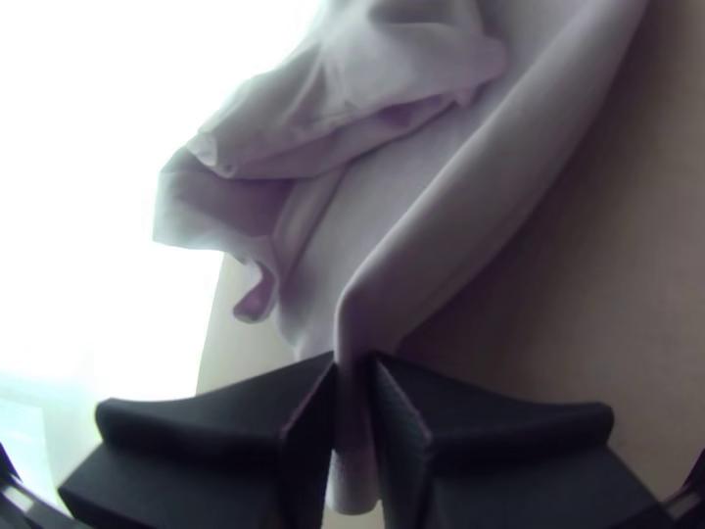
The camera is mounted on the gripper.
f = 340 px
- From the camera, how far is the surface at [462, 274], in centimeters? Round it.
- 11 cm.
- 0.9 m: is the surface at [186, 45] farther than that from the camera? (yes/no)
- No.
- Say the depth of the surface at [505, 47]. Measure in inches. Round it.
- 5 in.
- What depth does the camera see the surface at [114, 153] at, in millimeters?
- 364 mm.
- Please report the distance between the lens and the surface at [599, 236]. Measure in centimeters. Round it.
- 9 cm.
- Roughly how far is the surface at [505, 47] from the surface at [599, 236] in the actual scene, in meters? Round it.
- 0.09 m.
